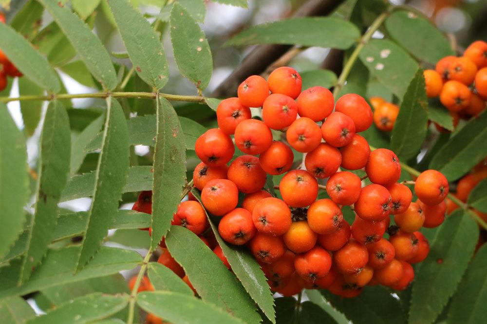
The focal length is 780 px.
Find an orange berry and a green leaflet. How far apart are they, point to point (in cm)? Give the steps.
Orange berry: pixel (271, 216), depth: about 19.7 cm
Green leaflet: pixel (48, 184), depth: about 18.5 cm
Difference in the image plane: about 5.4 cm
Depth difference = 19.7 - 18.5 = 1.2 cm
Distance = sqrt(difference in the image plane^2 + depth difference^2) = sqrt(5.4^2 + 1.2^2) = 5.5 cm
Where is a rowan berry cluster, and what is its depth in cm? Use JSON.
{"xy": [297, 213], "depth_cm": 21.0}
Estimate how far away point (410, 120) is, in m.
0.249
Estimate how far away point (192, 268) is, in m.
0.198
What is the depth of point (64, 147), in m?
0.191
